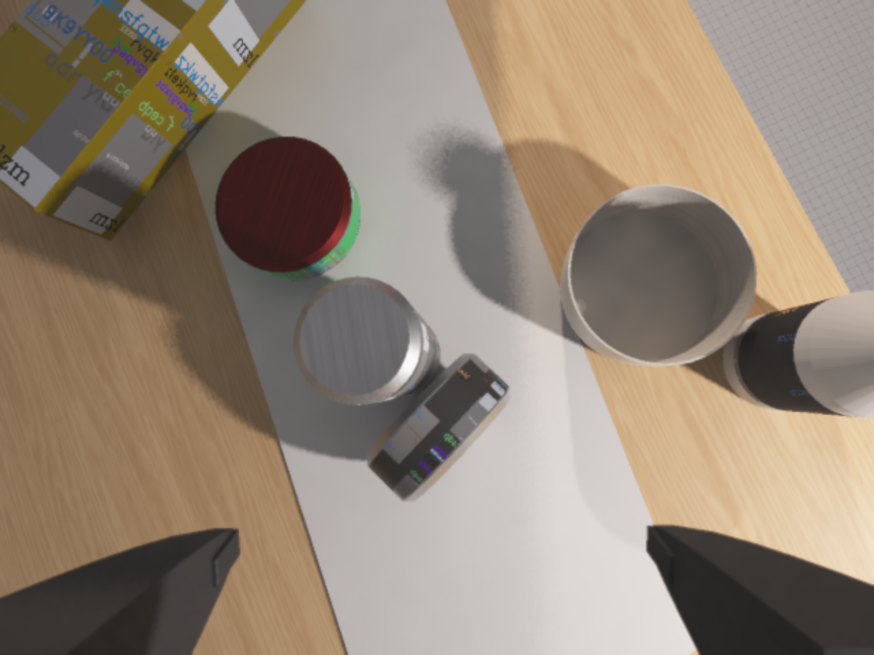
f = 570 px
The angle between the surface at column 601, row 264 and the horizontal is 0 degrees.
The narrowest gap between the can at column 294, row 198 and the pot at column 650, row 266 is 13.1 cm.
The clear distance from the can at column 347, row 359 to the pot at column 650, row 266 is 7.9 cm.
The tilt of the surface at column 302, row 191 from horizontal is 0 degrees.
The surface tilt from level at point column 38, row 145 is 0 degrees.
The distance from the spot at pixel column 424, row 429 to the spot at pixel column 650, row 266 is 18.2 cm.
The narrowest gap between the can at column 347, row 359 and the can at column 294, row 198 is 4.5 cm.
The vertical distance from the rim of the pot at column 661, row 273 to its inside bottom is 4.2 cm.
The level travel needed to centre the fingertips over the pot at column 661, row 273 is 14.9 cm.
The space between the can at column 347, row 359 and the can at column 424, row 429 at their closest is 0.5 cm.
